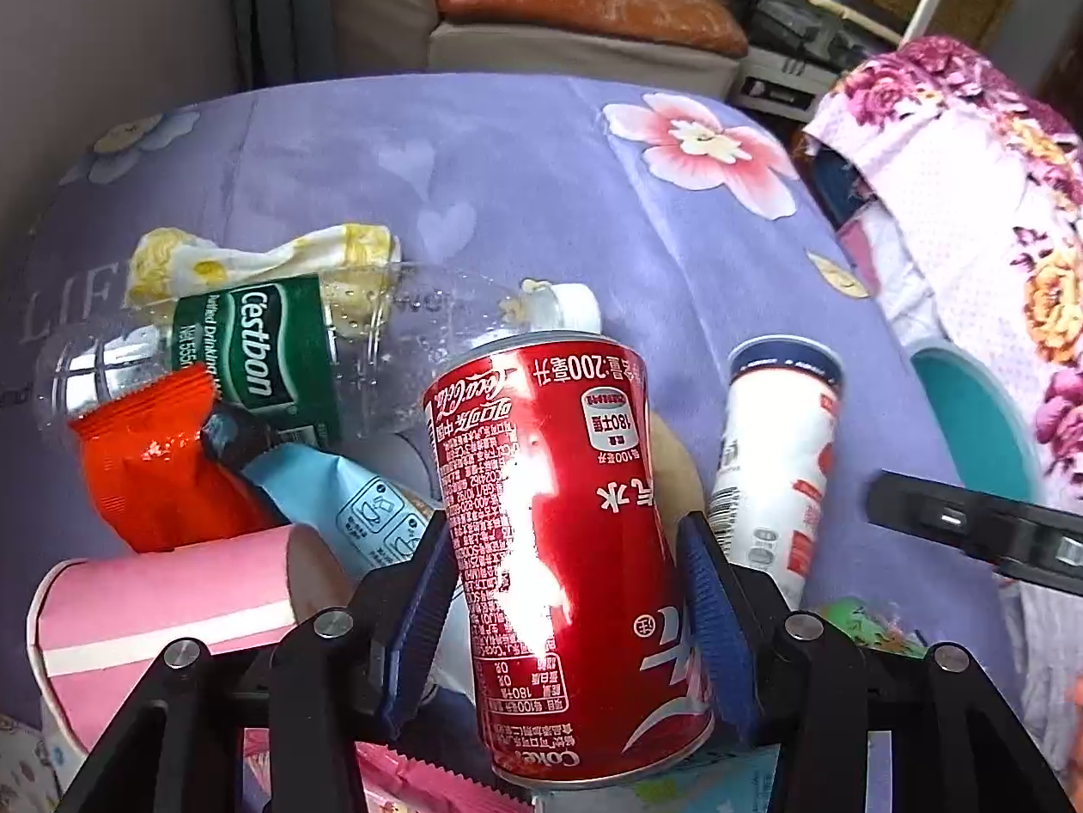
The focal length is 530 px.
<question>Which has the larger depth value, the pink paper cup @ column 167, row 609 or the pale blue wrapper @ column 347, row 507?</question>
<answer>The pale blue wrapper.</answer>
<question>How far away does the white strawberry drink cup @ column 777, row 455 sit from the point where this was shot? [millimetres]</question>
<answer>190 mm.</answer>
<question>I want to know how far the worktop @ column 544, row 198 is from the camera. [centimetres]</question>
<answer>30.0 cm.</answer>
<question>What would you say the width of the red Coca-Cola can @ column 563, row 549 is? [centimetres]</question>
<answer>4.5 cm.</answer>
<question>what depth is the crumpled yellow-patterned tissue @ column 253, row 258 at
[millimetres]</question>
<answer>201 mm.</answer>
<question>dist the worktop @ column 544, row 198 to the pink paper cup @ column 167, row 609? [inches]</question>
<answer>11.1 in.</answer>
